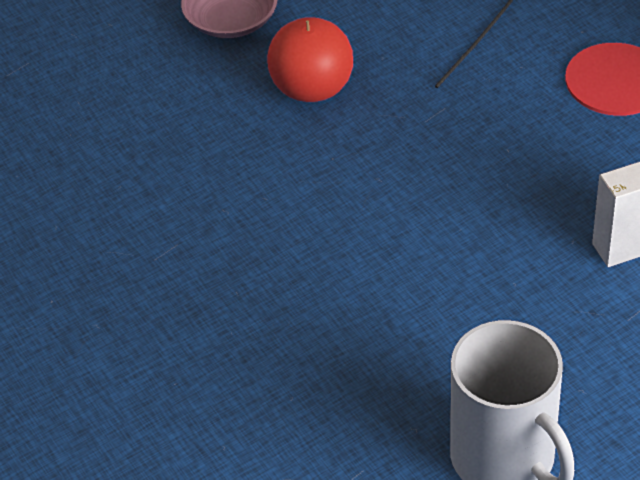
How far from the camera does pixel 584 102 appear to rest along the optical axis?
1.551m

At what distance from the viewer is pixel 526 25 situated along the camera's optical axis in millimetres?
1628

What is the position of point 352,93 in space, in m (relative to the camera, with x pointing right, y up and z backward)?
(0.030, 0.133, -1.579)

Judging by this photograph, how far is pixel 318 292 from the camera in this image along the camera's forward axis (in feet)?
4.678

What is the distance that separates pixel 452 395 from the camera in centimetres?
124.8

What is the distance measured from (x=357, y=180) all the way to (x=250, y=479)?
0.317 meters

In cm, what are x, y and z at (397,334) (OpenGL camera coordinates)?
(6.2, -7.6, -139.3)

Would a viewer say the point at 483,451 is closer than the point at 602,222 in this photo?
Yes

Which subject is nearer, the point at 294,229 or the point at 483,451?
the point at 483,451

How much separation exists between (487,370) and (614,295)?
0.170 metres

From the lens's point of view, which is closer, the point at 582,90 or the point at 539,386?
the point at 539,386

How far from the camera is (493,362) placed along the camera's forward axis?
1289mm

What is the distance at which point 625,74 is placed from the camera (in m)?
1.572

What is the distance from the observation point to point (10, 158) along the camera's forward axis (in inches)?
60.86

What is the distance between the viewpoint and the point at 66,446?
133.7 cm

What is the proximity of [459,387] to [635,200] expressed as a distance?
0.256 meters

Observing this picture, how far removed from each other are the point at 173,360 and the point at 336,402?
0.138m

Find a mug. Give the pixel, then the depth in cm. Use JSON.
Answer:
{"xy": [507, 430], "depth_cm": 122.5}
